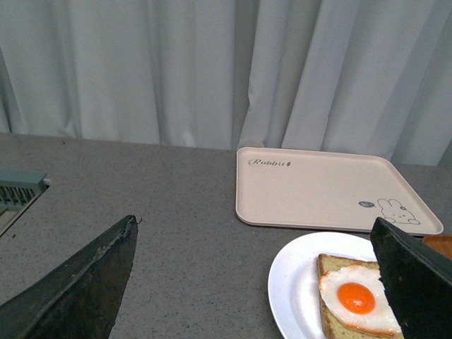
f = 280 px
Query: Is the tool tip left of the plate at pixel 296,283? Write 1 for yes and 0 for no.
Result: 1
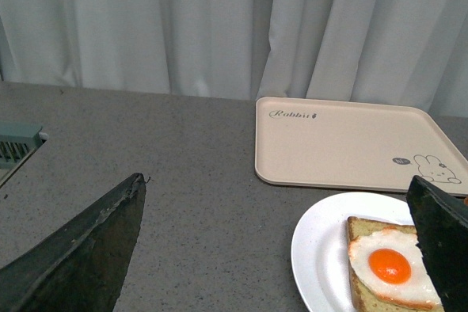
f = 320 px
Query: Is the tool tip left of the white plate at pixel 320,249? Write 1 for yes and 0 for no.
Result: 1
